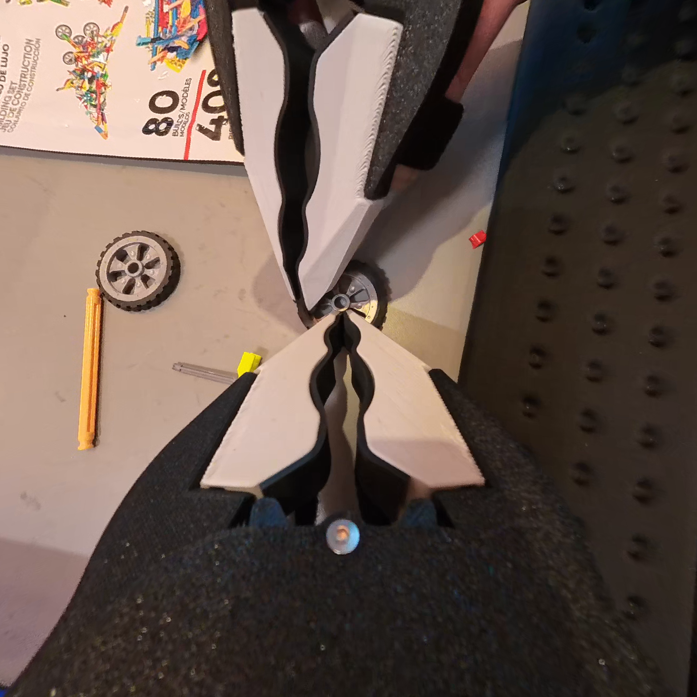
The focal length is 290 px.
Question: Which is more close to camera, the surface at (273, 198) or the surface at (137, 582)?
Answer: The surface at (137, 582)

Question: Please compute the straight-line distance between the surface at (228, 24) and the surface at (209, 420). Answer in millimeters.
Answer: Around 128 millimetres

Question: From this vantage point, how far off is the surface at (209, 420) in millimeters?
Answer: Around 78 millimetres

